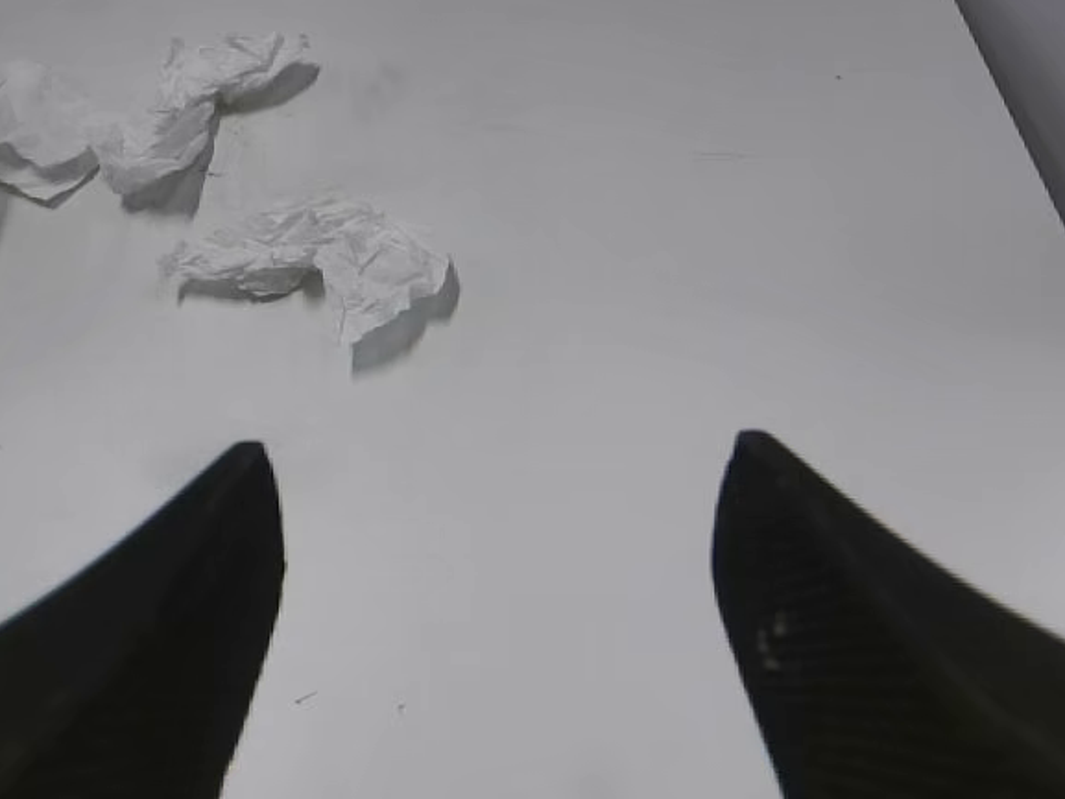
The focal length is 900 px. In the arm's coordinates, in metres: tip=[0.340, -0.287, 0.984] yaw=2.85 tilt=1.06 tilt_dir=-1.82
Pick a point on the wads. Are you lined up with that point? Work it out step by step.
Wads: at (196, 98)
Where the gripper would land if lowered straight down: (545, 781)
Offset right in the image: about -0.160 m
Offset up in the image: about 0.306 m
Image right, in the arm's axes = (cos(yaw), sin(yaw)) = (cos(2.85), sin(2.85)) = (-0.958, 0.287)
Image up, in the arm's axes = (-sin(yaw), cos(yaw)) = (-0.287, -0.958)
Move = offset right * image right + offset up * image up = -0.160 * (-0.958, 0.287) + 0.306 * (-0.287, -0.958) = (0.065, -0.339) m
New position = tip + move = (0.340, -0.287) + (0.065, -0.339) = (0.405, -0.626) m
Distance to move = sqrt(0.065^2 + (-0.339)^2) = 0.345 m
Lined up (within 0.02 m)? 0.345 >= 0.02, so no
